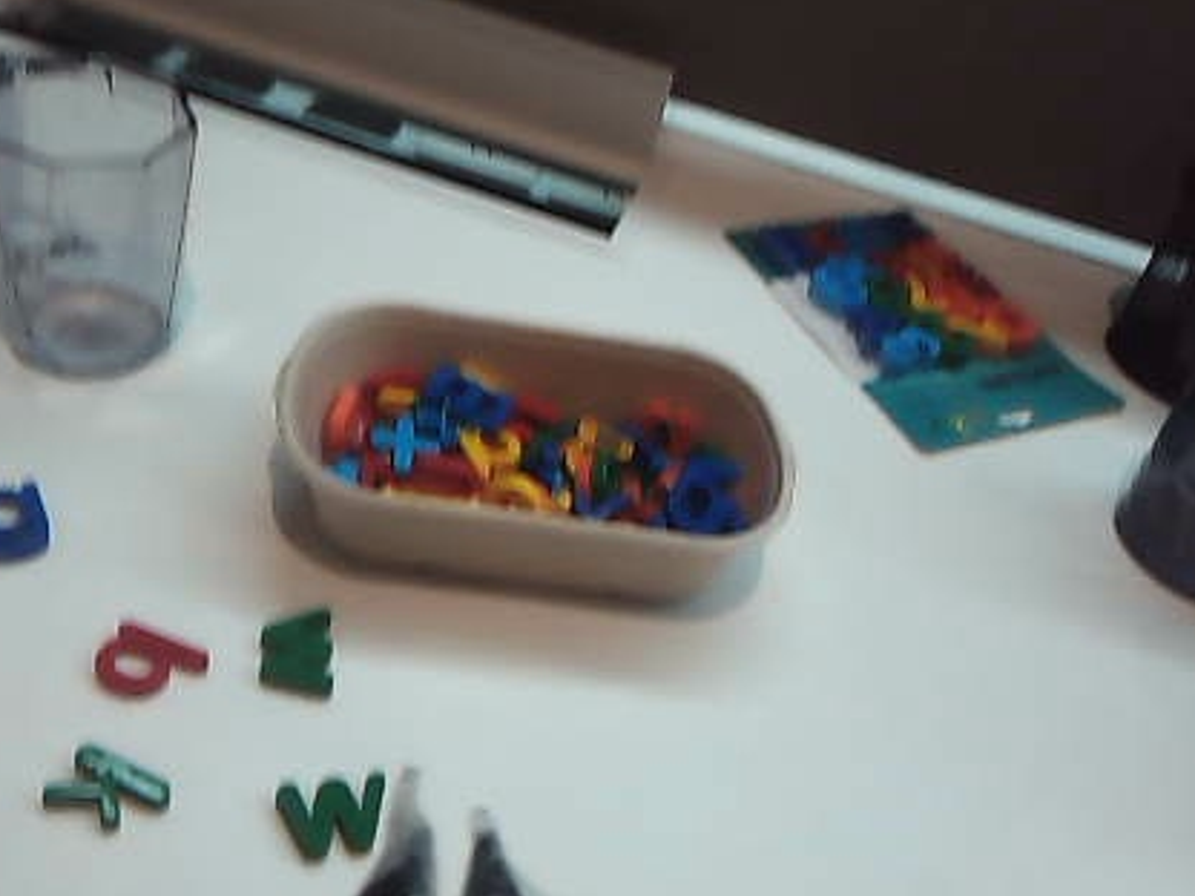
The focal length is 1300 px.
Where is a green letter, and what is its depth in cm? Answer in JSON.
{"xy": [326, 814], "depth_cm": 38.8}
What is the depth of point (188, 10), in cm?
77.6
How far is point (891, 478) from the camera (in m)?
0.568
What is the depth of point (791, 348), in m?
0.630
